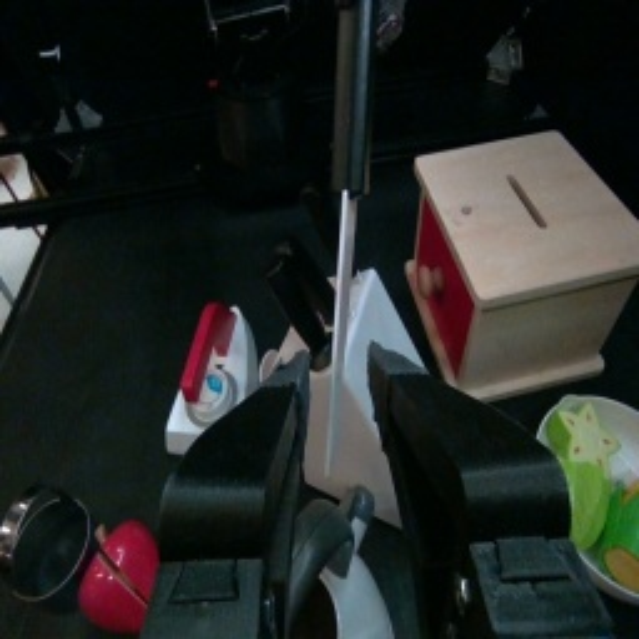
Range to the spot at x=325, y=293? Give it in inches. 9.8 in
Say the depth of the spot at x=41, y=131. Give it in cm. 71.9 cm
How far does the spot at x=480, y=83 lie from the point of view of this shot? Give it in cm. 73.9 cm
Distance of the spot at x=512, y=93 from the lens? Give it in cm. 70.3 cm
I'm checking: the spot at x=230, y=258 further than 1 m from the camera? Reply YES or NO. NO
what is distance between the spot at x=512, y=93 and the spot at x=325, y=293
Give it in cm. 64.0 cm
